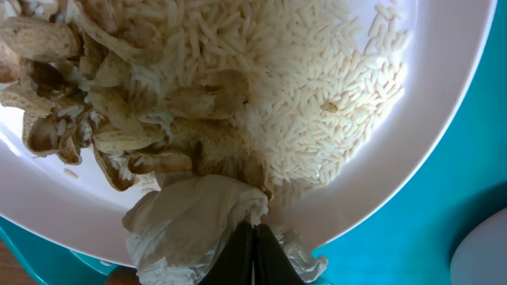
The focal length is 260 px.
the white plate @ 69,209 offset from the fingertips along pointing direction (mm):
20
